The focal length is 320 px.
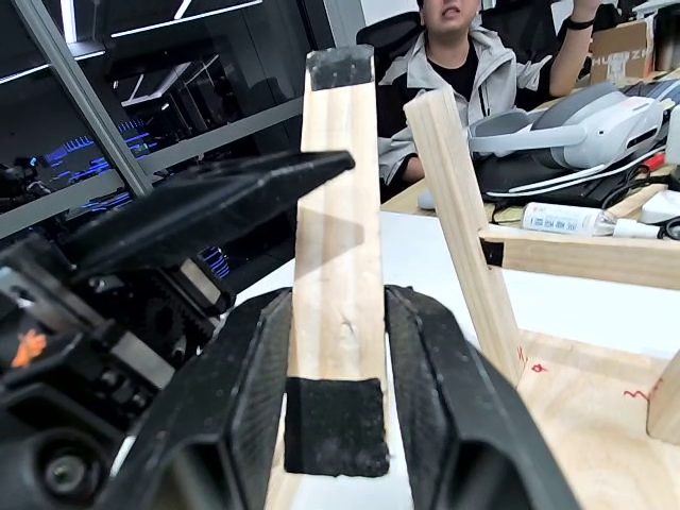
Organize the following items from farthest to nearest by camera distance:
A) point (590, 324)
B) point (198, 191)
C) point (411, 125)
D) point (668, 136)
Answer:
point (668, 136)
point (590, 324)
point (411, 125)
point (198, 191)

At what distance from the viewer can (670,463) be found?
17.8cm

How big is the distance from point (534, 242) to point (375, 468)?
0.170m

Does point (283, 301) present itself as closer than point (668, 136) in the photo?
Yes

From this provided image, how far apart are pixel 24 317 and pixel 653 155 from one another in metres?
0.698

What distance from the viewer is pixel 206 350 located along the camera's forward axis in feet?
0.212

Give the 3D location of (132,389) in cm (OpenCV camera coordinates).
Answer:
(-6.2, 3.4, 9.7)

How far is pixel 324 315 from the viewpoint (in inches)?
4.03

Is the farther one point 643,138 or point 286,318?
point 643,138

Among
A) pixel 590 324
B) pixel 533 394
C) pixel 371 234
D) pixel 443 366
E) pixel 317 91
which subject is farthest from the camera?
pixel 590 324

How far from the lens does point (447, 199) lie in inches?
8.19

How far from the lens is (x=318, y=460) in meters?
0.092

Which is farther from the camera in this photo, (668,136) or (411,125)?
(668,136)

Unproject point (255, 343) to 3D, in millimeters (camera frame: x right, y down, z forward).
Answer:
(-17, 14, 65)

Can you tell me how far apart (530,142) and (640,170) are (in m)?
0.157

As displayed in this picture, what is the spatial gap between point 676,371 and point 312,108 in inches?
9.69

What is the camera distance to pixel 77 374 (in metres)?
0.085

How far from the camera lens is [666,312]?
11.15 inches

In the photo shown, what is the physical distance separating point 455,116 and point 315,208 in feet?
0.483

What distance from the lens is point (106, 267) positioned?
0.299 ft

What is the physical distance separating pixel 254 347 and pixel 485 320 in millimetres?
207

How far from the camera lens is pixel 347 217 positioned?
111mm

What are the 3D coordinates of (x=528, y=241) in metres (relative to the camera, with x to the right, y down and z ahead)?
(0.117, -0.020, 0.200)
